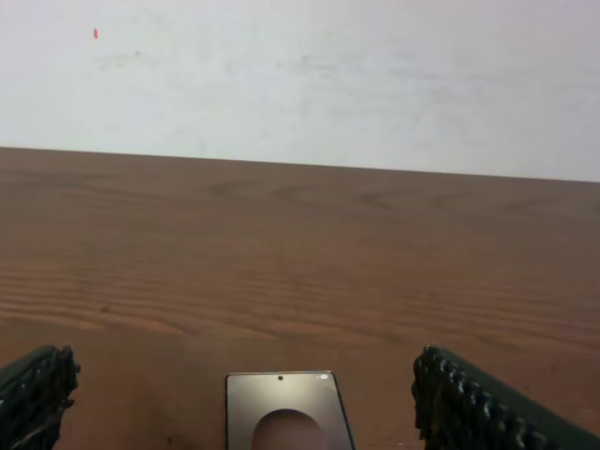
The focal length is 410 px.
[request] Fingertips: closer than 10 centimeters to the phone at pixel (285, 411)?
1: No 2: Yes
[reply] 1: No
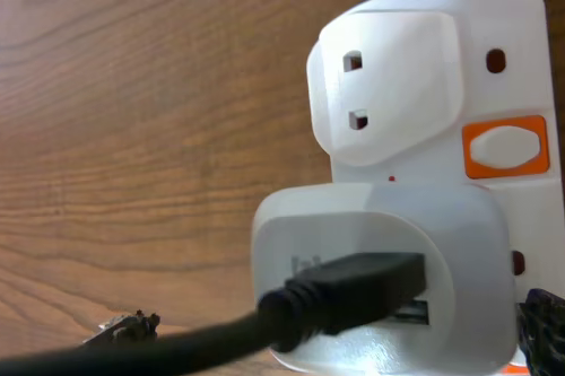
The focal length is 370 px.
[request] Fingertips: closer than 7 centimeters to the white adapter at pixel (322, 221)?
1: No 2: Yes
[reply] 2: Yes
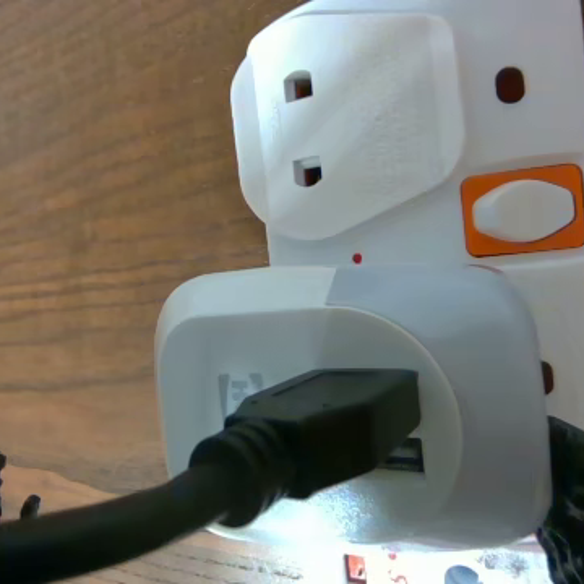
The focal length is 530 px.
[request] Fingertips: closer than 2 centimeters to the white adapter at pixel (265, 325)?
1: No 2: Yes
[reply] 1: No
